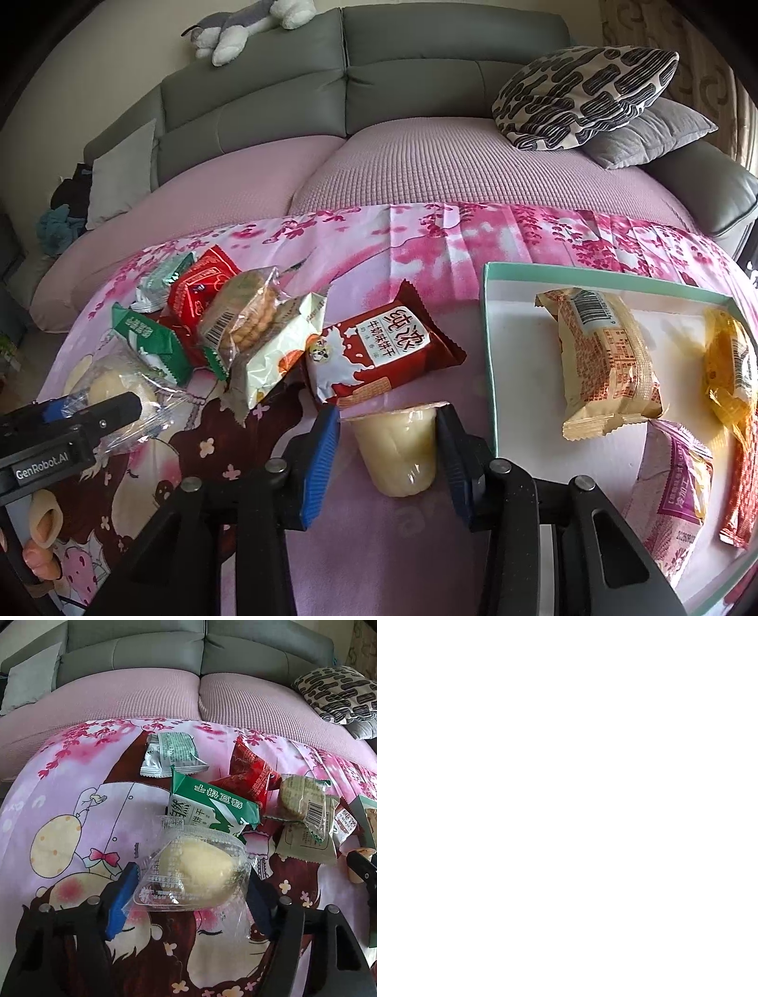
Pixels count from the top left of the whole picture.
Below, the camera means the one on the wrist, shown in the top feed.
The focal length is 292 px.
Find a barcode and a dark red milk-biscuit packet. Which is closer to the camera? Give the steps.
Barcode: at (592, 308), depth ≈ 12.3 cm
Dark red milk-biscuit packet: at (379, 351), depth ≈ 14.5 cm
Compare the depths: 12.3 < 14.5
Closer: barcode
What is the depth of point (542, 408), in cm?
13.4
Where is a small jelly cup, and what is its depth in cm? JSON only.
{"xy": [403, 449], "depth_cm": 10.9}
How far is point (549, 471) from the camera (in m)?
0.11
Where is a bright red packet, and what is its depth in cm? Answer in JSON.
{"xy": [198, 289], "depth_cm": 16.6}
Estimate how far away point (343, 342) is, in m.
0.15
